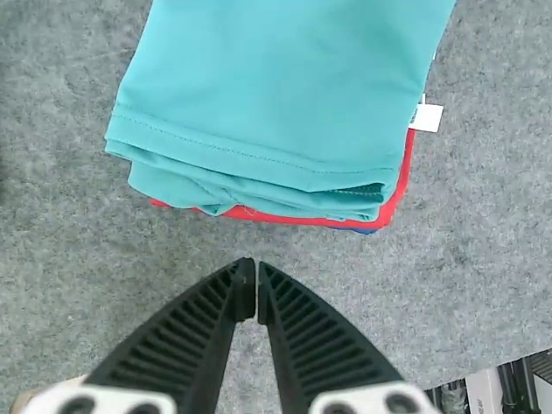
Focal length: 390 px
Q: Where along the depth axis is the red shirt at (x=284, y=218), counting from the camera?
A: 229 millimetres
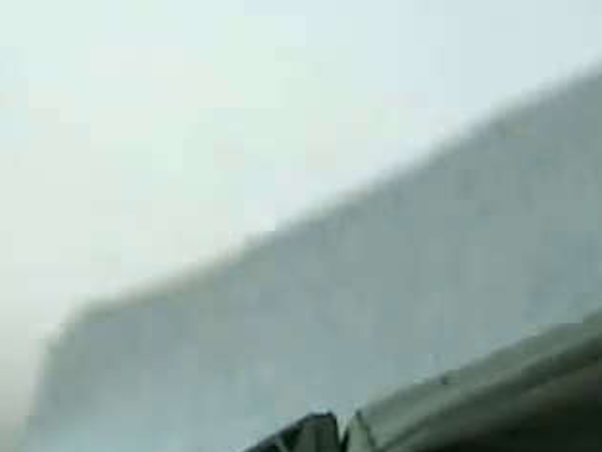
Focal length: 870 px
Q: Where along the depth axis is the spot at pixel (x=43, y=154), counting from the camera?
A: 569 millimetres
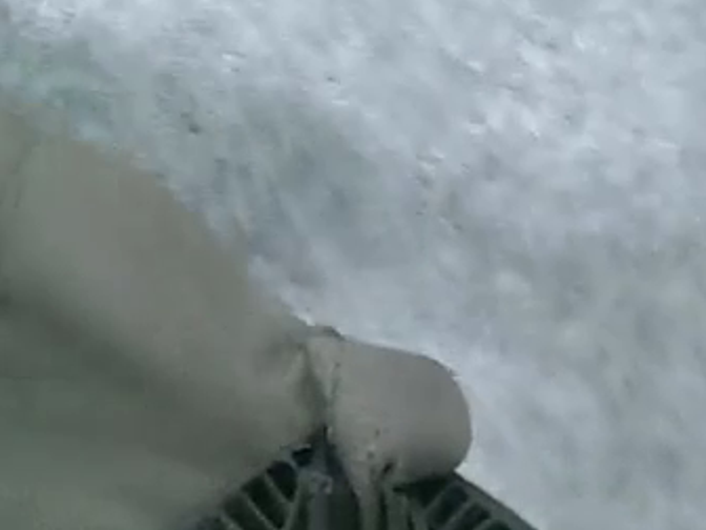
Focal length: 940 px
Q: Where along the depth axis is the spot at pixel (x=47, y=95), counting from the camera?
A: 215 millimetres
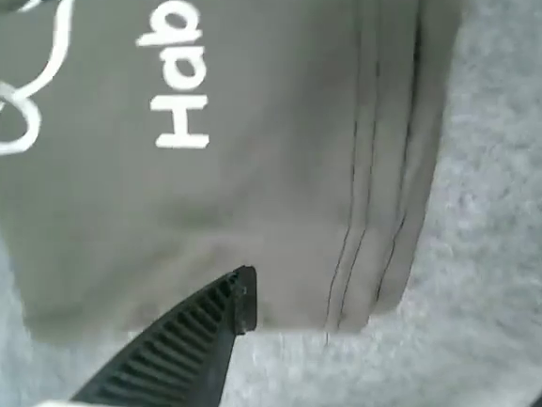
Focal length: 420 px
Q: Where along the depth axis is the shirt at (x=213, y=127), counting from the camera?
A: 163 millimetres
